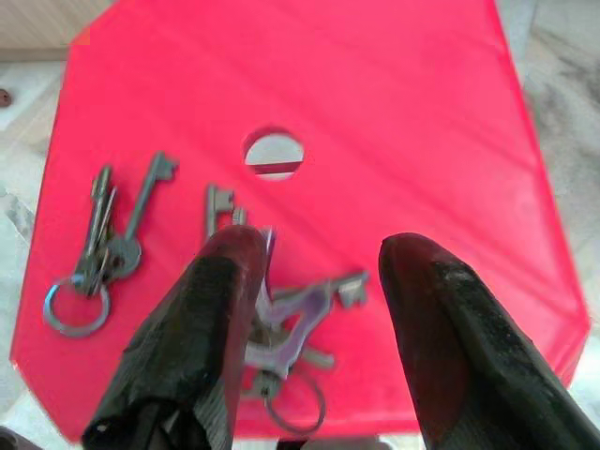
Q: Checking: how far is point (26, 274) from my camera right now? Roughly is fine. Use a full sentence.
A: The estimated depth of point (26, 274) from the camera is 0.17 meters.
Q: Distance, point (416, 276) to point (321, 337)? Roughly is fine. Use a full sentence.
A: The estimated distance from point (321, 337) to point (416, 276) is 0.08 meters.
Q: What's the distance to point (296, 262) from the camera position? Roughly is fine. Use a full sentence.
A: The photo places point (296, 262) at a depth of 0.16 meters.
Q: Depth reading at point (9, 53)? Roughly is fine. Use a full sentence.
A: The range from the camera to point (9, 53) is 0.74 meters.
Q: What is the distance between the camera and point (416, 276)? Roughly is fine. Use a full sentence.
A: Seen from the camera, point (416, 276) lies at a depth of 0.08 meters.
